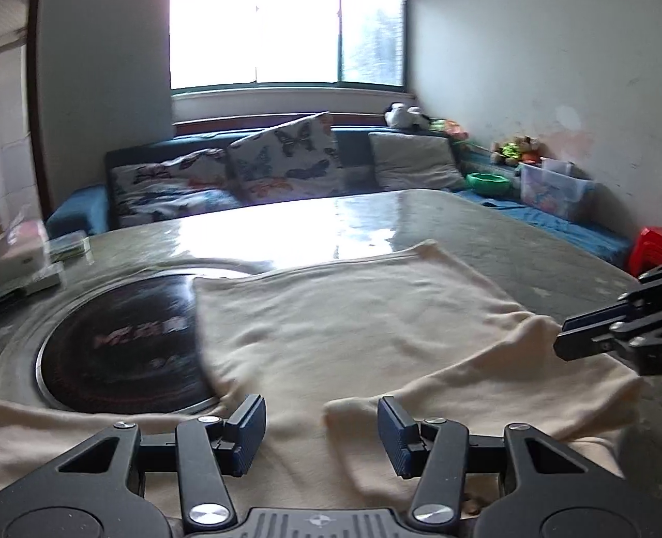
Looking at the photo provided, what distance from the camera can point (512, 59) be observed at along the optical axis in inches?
82.83

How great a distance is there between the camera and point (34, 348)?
0.889 feet

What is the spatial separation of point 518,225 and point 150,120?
1.952 metres

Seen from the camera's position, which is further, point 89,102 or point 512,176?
point 512,176

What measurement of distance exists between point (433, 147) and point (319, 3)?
160.0 cm

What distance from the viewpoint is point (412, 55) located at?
3008 millimetres

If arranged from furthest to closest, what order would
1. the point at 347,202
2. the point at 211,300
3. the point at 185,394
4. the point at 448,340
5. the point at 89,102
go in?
the point at 89,102, the point at 347,202, the point at 211,300, the point at 448,340, the point at 185,394

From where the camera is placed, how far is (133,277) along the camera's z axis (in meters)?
0.406

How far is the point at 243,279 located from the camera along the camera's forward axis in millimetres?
383

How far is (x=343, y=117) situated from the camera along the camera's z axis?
2.565 meters

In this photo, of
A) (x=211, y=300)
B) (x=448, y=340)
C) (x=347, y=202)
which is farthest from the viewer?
(x=347, y=202)

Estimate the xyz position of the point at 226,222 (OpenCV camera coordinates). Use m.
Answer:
(-0.162, -0.075, 0.581)

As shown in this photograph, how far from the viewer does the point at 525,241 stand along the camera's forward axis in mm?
527

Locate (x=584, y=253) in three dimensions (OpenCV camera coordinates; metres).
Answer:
(0.393, -0.035, 0.505)

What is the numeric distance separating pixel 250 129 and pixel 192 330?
6.841ft

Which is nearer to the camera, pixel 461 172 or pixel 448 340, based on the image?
pixel 448 340

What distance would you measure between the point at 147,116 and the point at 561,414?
86.81 inches

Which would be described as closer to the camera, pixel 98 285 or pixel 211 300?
pixel 211 300

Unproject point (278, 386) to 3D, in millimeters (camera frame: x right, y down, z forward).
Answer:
(-34, 75, 236)

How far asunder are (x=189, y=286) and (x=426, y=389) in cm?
27.1

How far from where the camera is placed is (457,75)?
8.592ft

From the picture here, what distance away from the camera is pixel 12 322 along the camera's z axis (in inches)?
12.00

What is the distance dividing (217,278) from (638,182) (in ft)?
7.100
